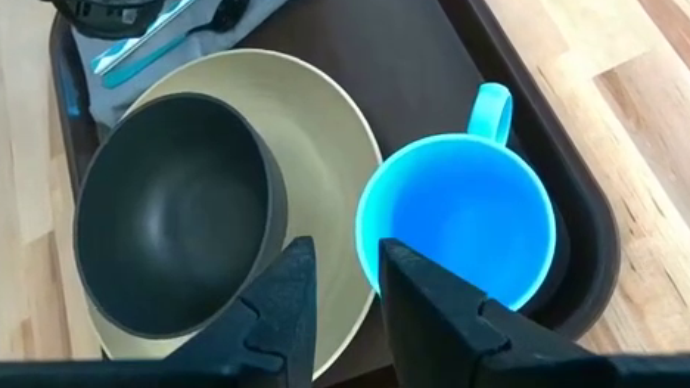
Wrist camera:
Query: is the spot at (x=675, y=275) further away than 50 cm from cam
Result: no
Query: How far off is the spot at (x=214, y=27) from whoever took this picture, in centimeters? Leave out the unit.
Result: 39.3
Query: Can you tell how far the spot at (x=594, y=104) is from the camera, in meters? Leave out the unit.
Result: 0.295
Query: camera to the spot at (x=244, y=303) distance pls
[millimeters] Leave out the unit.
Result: 74
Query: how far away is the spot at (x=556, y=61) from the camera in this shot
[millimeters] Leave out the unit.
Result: 307
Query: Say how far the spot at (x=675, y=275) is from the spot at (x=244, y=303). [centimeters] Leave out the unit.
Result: 27.2
